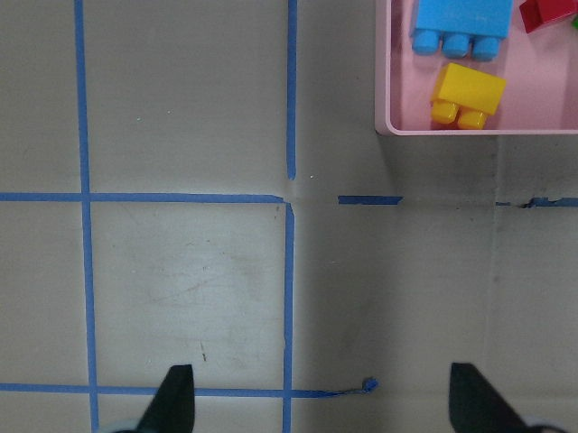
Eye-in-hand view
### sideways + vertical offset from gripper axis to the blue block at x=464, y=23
Shift 16.5 centimeters right and 22.8 centimeters up.

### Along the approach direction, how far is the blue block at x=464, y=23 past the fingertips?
I'd say 29.1 centimeters.

